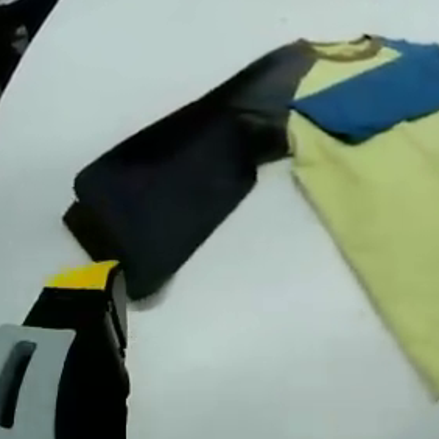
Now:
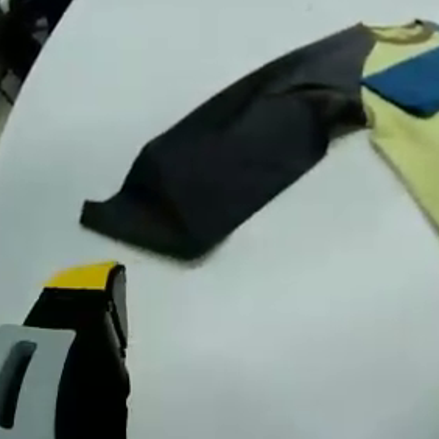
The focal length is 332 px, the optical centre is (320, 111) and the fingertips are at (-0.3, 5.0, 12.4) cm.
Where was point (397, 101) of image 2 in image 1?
[326, 127]
